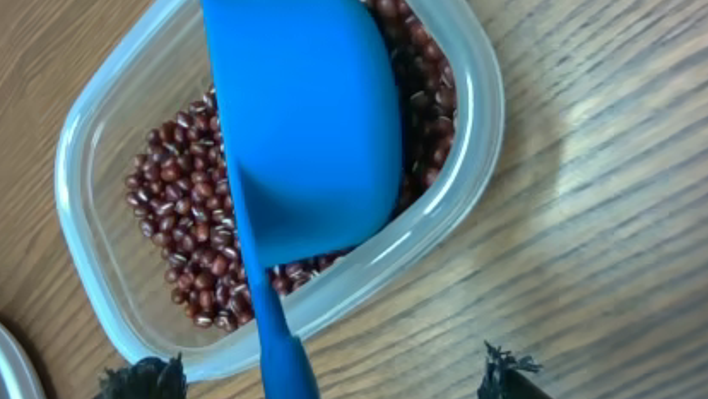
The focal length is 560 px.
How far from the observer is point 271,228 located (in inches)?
5.66

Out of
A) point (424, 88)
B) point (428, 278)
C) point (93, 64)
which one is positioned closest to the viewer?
point (424, 88)

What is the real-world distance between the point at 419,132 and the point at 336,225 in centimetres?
4.4

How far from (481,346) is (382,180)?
0.093 m

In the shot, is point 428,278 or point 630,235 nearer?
point 630,235

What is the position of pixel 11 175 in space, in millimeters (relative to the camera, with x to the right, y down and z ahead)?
(-216, -15, 340)

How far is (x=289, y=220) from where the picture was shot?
14.4cm

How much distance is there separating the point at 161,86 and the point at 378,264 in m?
0.113

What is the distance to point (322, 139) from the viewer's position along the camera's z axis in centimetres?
14.0

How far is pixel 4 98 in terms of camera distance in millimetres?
344

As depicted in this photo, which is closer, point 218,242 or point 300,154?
point 300,154

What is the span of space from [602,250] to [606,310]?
0.067ft

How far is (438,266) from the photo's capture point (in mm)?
217

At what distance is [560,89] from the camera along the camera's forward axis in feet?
0.645

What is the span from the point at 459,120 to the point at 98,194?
14.7cm

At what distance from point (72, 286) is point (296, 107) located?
0.788ft

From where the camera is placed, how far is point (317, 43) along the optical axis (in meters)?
0.143

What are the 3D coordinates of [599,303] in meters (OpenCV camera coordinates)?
(0.083, 0.035, 0.192)

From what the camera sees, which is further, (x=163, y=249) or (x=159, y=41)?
(x=163, y=249)

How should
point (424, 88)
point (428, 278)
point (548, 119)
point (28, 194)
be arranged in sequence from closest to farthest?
point (424, 88)
point (548, 119)
point (428, 278)
point (28, 194)

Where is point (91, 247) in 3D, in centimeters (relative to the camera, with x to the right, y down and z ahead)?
(-9.7, 1.8, 20.2)

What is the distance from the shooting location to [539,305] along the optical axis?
0.659 ft

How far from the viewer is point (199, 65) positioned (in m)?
0.207
